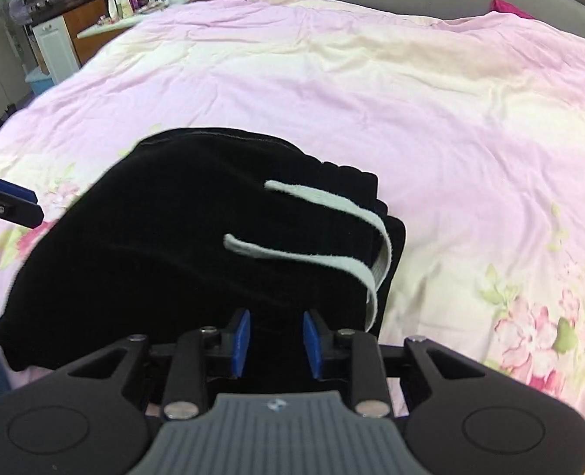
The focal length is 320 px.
Prompt: How far is point (481, 282) from me, looking through this camera?
Response: Roughly 28.8 centimeters

Prompt: In this picture, how far from the camera is point (379, 97)?
Response: Roughly 47.7 centimeters

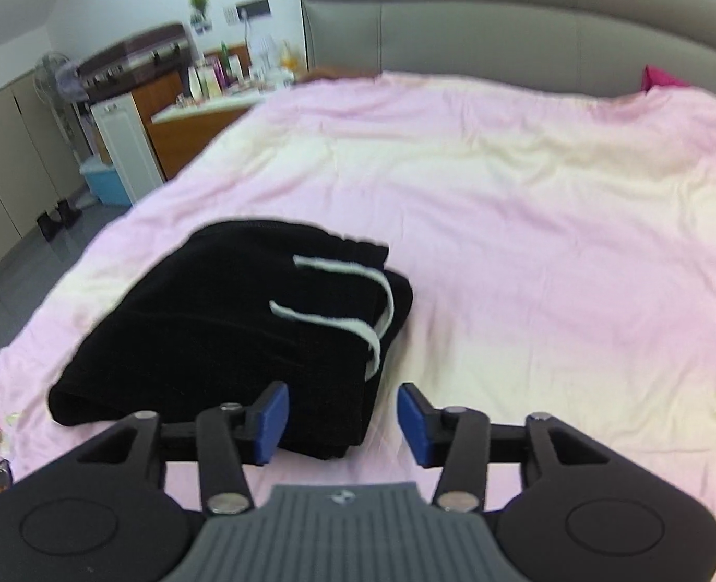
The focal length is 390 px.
Prompt: How far is point (344, 387) from me, looking through this camera?
Response: Roughly 31.5 centimeters

Prompt: In this picture, how far from the camera is point (329, 131)?
Response: Roughly 83.8 centimeters

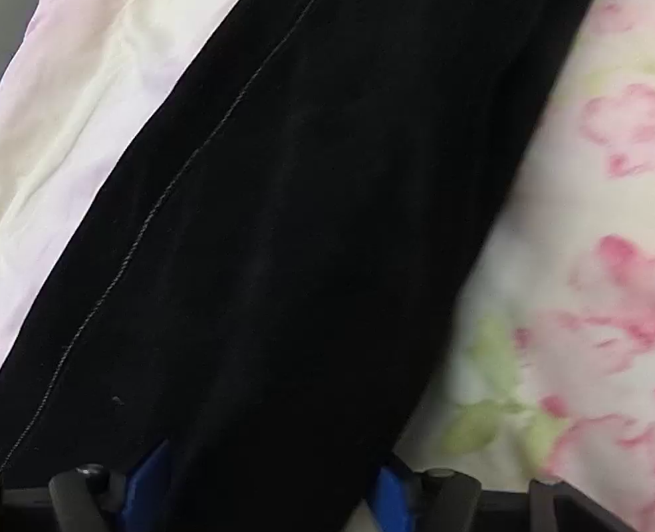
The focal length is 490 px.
Prompt: How far is point (362, 467) from me, looking through this camera?
Response: Roughly 12.0 centimeters

Prompt: In this picture, how far from the camera is point (22, 294)?
Response: Roughly 34.2 centimeters

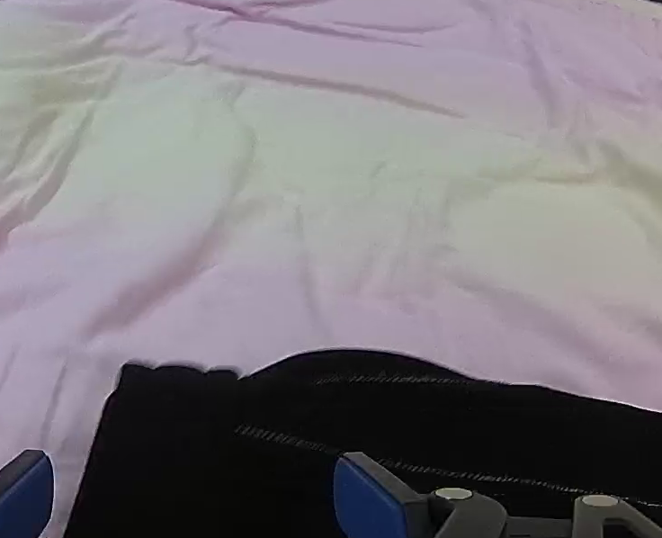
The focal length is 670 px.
Prompt: How far is point (86, 429) from me, looking through this camera?
Response: Roughly 32.6 centimeters

Prompt: In this picture, how far from the camera is point (4, 136)?
Response: Roughly 45.3 centimeters

